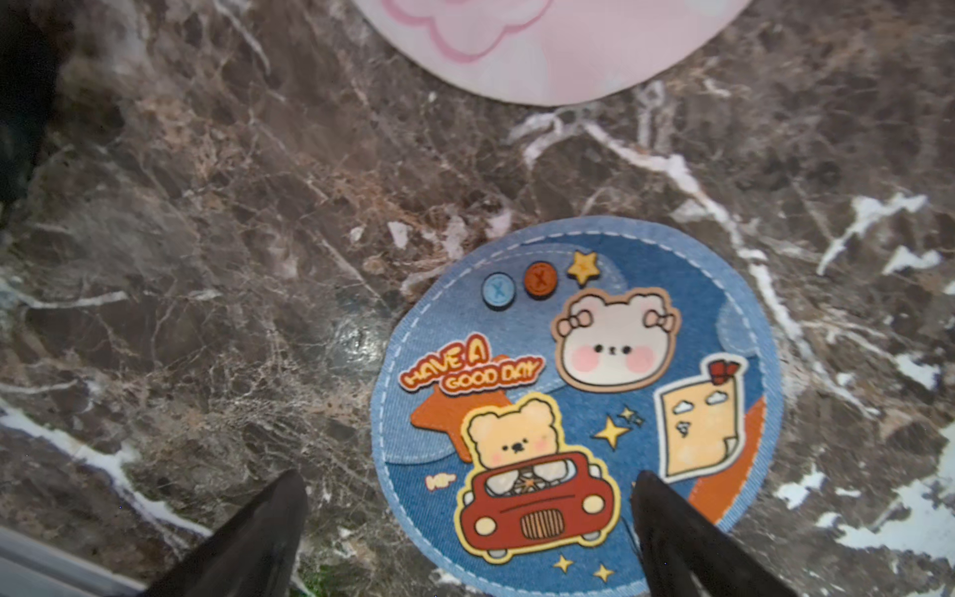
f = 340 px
Is the blue-rimmed coaster seen at (582, 361) within 60 mm of the gripper's fingertips in a straight line? True or false?
False

The pink coaster seen at (542, 52) won't move. To reach it, does the blue-rimmed coaster seen at (582, 361) go up or down in the image?
Up

Left or right in the image: which way should the pink coaster seen at (542, 52) be moved to line up with the gripper?
Left

i'm wondering: would 41 mm forward leave the fingertips short of the pink coaster seen at (542, 52)? True or false?
True

